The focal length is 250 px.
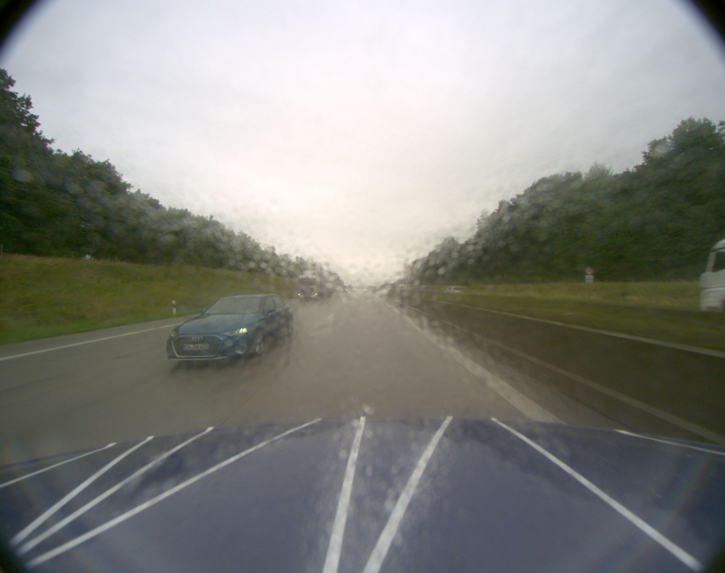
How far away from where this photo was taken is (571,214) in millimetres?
47106

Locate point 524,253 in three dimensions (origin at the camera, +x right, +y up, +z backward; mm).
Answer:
(41743, 9257, -66055)

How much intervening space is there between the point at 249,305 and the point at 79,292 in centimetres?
1849

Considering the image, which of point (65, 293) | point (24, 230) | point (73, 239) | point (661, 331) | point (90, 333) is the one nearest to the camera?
point (661, 331)

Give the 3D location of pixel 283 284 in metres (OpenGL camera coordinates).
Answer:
(-19.37, 1.11, -61.50)

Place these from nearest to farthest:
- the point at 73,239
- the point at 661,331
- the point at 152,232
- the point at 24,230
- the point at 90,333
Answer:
the point at 661,331, the point at 90,333, the point at 24,230, the point at 73,239, the point at 152,232

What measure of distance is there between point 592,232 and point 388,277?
40301mm

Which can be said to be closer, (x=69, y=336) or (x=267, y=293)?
(x=69, y=336)

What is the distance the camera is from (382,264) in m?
26.5

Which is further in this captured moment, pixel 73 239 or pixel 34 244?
pixel 73 239

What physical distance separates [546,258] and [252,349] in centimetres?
6831

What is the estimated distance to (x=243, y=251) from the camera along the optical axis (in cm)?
7438

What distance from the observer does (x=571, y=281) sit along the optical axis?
40647 millimetres

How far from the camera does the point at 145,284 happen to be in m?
22.7

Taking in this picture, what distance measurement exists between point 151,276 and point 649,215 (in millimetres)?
68647

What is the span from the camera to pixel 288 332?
801 cm

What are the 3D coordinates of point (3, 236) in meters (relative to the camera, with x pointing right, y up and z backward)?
(-30.91, 4.50, -21.81)

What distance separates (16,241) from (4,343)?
77.9 feet

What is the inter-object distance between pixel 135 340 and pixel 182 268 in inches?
1138

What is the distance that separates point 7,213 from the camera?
22.8 meters

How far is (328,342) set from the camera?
25.9ft

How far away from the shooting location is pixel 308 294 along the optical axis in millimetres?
32429

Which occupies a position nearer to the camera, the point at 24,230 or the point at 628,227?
the point at 24,230
